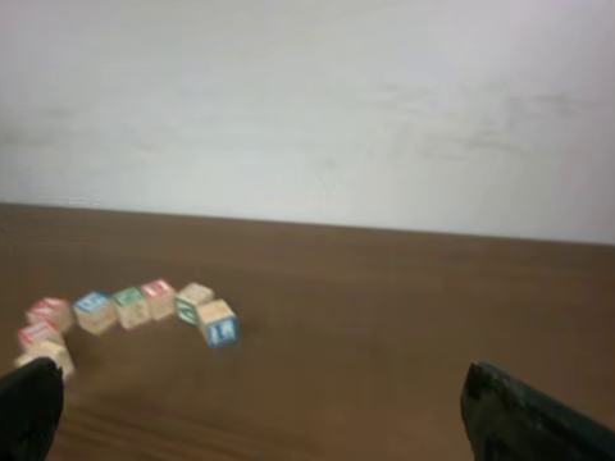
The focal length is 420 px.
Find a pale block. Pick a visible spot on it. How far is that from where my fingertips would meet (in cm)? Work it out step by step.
Where the fingertips would meet: pixel (259, 381), depth ≈ 9.5 cm
Pale block: pixel (196, 295), depth ≈ 45.5 cm
Forward = object depth − fingertip depth = 45.5 − 9.5 = 36.0 cm
Right of the fingertips ≈ -6.9 cm
Down from the fingertips ≈ 3.8 cm
Straight-line distance = √(forward² + right² + down²) = √(36.0² + (-6.9)² + 3.8²) = 36.9 cm
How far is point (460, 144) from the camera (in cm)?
56.2
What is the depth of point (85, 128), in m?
0.702
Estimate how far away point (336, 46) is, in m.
0.546
